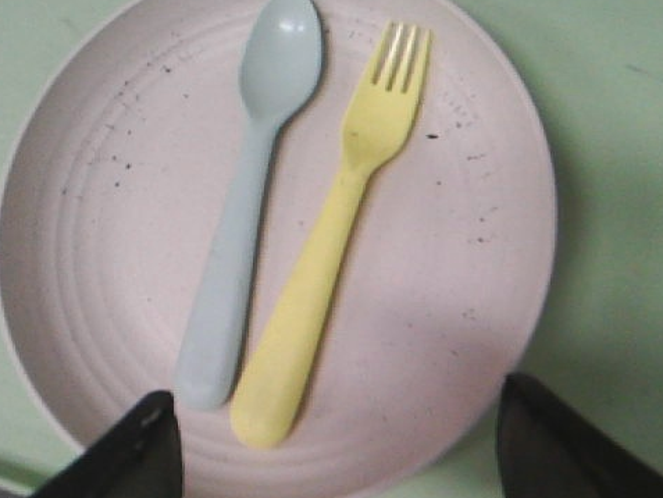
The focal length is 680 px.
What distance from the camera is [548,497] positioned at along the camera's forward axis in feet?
0.301

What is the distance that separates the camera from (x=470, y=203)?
24.7 centimetres

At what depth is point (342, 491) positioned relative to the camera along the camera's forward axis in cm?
21.0

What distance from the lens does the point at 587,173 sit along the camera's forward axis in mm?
246

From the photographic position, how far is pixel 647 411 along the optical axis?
0.224 m

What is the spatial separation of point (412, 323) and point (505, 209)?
51 millimetres

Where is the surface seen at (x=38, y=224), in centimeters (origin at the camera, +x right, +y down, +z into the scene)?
(-11.0, -0.9, 25.8)

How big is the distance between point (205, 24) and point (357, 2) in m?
0.064

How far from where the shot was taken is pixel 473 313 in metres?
0.232

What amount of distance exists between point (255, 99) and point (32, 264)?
10.4cm

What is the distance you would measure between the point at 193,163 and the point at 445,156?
98mm

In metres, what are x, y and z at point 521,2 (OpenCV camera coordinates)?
(0.073, -0.095, 0.265)

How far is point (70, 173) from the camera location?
0.875 ft

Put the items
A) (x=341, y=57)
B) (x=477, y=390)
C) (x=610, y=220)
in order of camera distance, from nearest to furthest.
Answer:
1. (x=477, y=390)
2. (x=610, y=220)
3. (x=341, y=57)

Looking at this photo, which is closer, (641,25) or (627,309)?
(627,309)

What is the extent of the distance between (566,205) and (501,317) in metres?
0.051

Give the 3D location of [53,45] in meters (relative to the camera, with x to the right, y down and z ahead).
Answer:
(-0.122, -0.089, 0.303)

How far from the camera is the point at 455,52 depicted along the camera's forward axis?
0.250 m

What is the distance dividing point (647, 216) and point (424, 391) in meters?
0.099

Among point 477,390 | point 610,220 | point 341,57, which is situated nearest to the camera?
point 477,390

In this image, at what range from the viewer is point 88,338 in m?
0.250

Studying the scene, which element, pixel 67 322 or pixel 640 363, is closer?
pixel 640 363

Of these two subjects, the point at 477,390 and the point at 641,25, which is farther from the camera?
the point at 641,25
